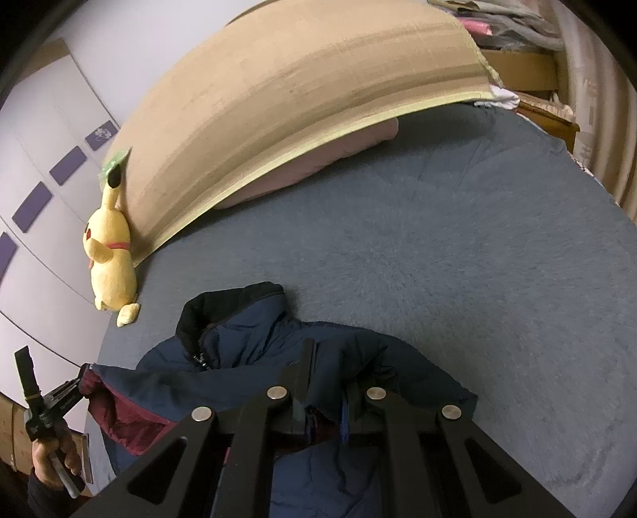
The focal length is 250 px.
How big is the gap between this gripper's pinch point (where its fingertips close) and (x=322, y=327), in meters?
0.138

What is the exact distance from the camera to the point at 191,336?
295 millimetres

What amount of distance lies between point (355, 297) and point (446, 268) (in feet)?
0.395

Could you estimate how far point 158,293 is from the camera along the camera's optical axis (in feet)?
1.632

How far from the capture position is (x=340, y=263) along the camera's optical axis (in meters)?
0.342

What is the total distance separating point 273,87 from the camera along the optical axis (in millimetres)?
300

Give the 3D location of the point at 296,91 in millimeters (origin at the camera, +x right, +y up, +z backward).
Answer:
(-42, 309, -305)

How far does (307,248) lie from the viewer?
1.264 ft

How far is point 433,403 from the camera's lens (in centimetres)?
18.6

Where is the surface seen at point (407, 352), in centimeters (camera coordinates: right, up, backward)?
(8.1, -6.7, -21.8)

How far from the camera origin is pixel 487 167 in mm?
341

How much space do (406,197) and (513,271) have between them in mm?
209

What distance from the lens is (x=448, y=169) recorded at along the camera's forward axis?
37.3 centimetres

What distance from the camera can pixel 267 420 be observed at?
6.9 cm

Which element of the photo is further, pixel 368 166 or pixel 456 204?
pixel 368 166

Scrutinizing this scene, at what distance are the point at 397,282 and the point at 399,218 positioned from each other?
0.115 metres

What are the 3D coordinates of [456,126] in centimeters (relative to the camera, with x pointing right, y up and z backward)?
(33.5, 39.1, -45.2)

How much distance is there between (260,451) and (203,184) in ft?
1.770

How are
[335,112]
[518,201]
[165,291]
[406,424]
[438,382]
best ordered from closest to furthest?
[406,424]
[438,382]
[518,201]
[335,112]
[165,291]

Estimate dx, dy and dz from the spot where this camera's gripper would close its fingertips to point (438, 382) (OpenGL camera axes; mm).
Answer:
(107, -56, -65)

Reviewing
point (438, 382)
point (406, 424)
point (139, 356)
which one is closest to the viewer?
point (406, 424)

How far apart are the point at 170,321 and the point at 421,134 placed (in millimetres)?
696

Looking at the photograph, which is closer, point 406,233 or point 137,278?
point 406,233

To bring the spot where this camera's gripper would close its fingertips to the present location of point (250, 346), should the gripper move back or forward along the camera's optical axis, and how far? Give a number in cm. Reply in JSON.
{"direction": "forward", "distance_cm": 14.6}

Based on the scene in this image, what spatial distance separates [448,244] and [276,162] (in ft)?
1.098

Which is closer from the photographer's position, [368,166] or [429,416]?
[429,416]

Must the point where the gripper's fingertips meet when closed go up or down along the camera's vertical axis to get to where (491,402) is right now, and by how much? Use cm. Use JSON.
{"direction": "down", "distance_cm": 7.9}
